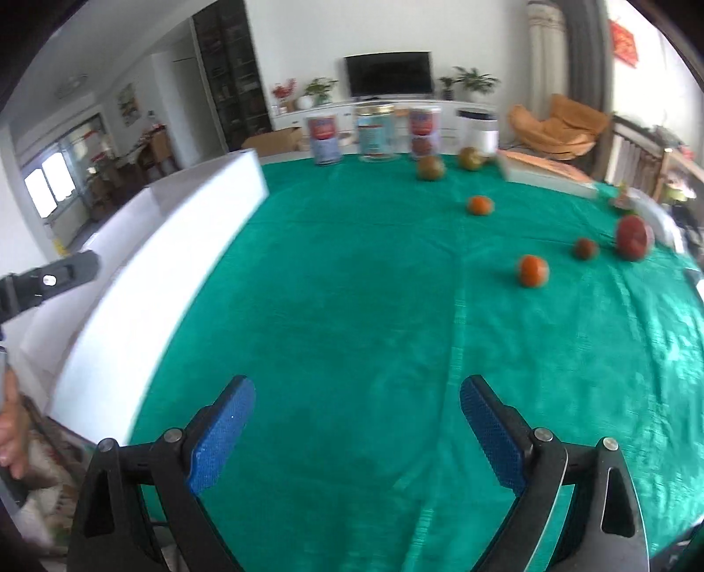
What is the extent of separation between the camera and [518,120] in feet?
4.387

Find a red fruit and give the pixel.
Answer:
(632, 236)

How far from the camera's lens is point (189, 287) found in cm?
29.3

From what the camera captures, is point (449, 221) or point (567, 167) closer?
point (449, 221)

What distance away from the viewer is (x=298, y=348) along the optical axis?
222 mm

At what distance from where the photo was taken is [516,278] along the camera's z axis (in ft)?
0.795

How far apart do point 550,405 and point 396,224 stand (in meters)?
0.265

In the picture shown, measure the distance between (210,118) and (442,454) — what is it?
14.934 ft

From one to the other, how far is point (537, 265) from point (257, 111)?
3.412 meters

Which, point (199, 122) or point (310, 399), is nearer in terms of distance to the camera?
point (310, 399)

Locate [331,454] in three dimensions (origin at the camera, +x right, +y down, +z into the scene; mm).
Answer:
(-17, 101, 159)

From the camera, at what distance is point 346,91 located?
2.248 metres

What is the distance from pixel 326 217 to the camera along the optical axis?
0.361m

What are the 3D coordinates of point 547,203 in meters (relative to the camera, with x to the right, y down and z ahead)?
(0.311, -0.161, 0.341)

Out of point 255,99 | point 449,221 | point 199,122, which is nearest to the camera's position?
point 449,221

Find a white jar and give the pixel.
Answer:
(478, 130)

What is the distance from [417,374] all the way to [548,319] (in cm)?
13.6

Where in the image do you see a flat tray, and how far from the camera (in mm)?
(545, 176), 367 mm

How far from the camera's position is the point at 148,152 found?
266.4 centimetres

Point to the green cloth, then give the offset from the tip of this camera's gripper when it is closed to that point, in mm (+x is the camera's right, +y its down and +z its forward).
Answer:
(352,285), offset (-5, -53, 134)

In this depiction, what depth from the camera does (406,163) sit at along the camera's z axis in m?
0.477
